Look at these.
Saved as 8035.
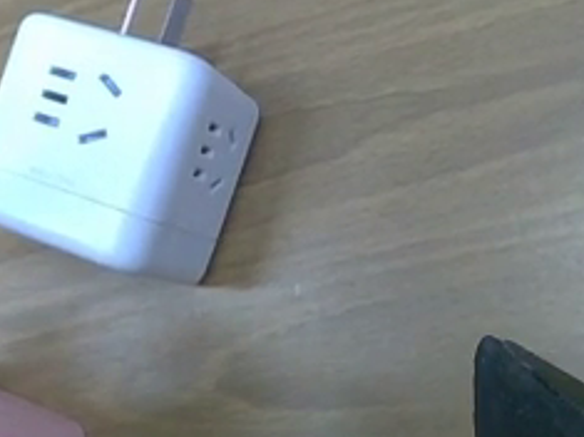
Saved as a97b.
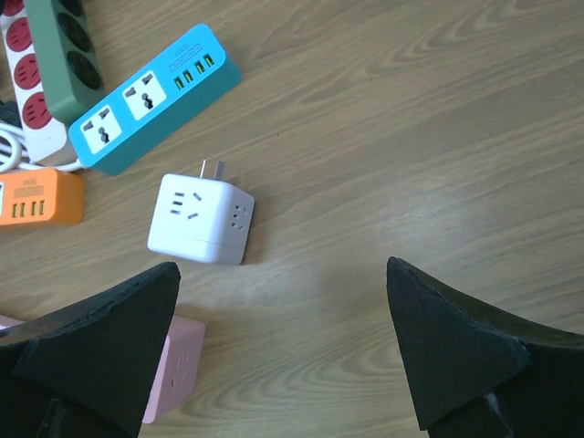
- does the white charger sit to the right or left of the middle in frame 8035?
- Left
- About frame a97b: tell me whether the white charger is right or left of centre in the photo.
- Left
